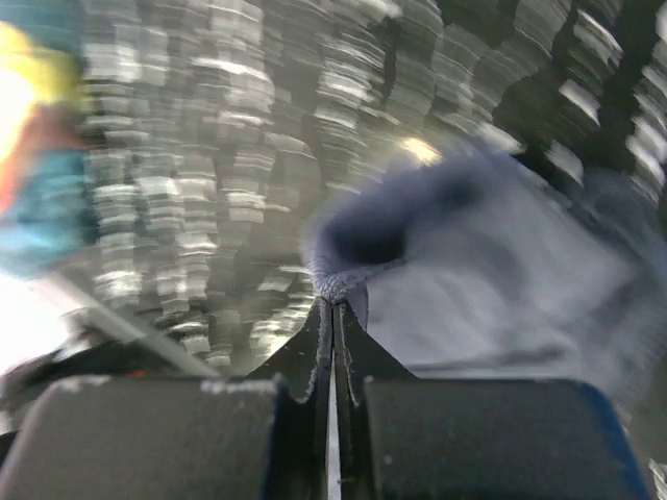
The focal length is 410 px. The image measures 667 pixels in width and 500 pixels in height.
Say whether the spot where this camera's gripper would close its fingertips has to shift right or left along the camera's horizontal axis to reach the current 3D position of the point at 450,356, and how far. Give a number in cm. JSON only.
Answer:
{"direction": "right", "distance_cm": 7.4}

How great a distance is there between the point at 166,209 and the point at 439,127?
0.29 metres

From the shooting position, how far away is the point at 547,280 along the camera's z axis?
0.760 ft

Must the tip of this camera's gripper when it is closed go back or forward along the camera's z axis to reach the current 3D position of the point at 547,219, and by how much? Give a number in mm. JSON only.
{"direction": "forward", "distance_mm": 82}

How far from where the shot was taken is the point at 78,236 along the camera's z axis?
51.6 centimetres

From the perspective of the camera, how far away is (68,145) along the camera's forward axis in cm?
47.2

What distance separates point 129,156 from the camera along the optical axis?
428mm

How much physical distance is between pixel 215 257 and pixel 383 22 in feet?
0.83

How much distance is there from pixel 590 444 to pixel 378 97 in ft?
0.90

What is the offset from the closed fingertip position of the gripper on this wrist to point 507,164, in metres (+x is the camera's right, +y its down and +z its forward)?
(0.102, -0.073, 0.091)

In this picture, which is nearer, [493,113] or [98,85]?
[493,113]

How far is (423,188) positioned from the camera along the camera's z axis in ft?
0.84

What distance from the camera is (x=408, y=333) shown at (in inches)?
10.62

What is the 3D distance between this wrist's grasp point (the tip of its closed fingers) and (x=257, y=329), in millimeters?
260

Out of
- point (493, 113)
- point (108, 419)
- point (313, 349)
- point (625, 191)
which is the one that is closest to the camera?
point (108, 419)

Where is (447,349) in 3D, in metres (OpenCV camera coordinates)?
(0.070, 0.061, 0.260)

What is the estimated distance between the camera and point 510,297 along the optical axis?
0.790 ft

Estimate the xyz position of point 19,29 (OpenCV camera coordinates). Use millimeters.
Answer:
(-343, -242, 436)

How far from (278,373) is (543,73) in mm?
228

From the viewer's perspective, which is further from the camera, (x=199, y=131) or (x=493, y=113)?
(x=199, y=131)

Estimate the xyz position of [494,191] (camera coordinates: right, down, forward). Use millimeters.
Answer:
(93, -38, 242)

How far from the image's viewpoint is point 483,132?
0.25 metres

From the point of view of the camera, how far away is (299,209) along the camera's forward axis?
1.091 feet

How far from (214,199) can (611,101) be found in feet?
1.01

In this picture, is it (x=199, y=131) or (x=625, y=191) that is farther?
(x=199, y=131)

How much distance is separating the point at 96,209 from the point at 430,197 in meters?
0.42

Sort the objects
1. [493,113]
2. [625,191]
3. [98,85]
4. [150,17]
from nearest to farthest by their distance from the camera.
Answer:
[625,191]
[493,113]
[150,17]
[98,85]
